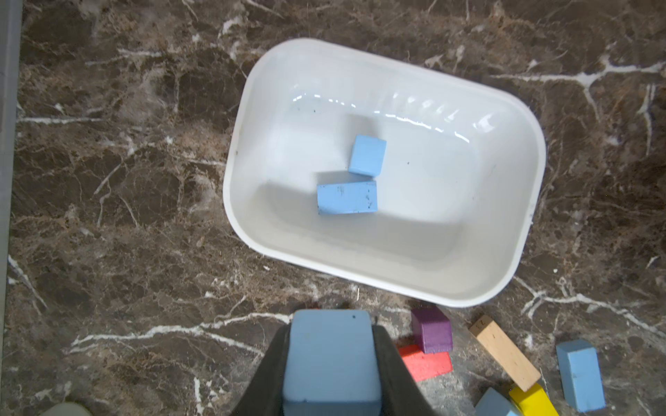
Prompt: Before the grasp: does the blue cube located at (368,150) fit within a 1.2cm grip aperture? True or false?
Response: False

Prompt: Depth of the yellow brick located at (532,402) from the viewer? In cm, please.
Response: Its depth is about 23.9cm.

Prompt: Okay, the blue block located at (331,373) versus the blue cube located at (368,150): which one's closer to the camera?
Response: the blue block

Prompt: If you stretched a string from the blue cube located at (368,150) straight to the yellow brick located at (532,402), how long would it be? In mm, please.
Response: That's roughly 294mm.

